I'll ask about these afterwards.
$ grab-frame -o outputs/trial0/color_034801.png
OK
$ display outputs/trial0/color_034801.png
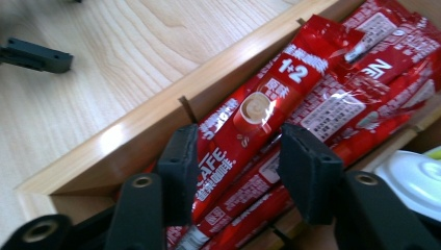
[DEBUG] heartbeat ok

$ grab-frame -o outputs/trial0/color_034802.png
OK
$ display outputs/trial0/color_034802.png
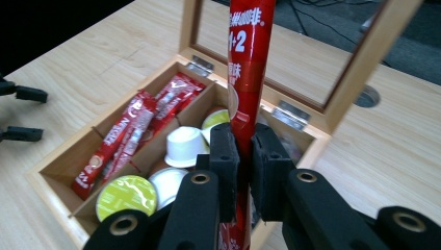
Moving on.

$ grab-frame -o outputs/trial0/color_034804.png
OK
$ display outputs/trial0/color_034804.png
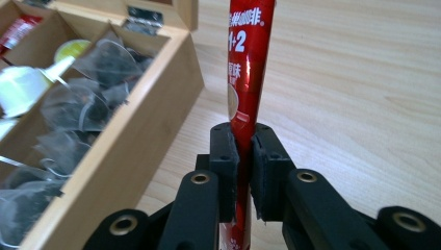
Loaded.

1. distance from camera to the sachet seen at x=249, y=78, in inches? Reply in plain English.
Seen from the camera, the sachet seen at x=249, y=78 lies at a depth of 3.2 in.
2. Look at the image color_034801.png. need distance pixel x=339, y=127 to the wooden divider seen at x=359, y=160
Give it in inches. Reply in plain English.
From pixel x=339, y=127 to the wooden divider seen at x=359, y=160 it is 0.7 in.
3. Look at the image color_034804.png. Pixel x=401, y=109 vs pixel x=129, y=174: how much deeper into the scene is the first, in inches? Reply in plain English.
Relative to pixel x=129, y=174, pixel x=401, y=109 is further back by 1.6 in.
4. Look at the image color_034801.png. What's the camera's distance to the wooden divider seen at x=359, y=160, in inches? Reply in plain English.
The depth at the wooden divider seen at x=359, y=160 is 3.9 in.
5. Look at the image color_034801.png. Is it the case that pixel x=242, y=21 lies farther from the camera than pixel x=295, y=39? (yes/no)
yes
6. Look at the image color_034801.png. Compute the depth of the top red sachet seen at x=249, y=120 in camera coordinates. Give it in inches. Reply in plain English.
The top red sachet seen at x=249, y=120 has a depth from the camera of 4.2 in.
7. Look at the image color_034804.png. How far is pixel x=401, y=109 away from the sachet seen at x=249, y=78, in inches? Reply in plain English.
Measured in 3D, the distance from pixel x=401, y=109 to the sachet seen at x=249, y=78 is 8.3 in.
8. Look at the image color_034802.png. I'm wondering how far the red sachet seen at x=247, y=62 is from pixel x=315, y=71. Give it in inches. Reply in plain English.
The actual distance between pixel x=315, y=71 and the red sachet seen at x=247, y=62 is close to 13.7 in.
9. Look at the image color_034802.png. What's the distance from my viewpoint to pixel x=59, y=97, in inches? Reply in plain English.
From where the picture was taken, pixel x=59, y=97 is about 15.5 in away.
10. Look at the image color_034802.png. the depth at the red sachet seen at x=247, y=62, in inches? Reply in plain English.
Relative to the camera, the red sachet seen at x=247, y=62 sits at a depth of 3.2 in.
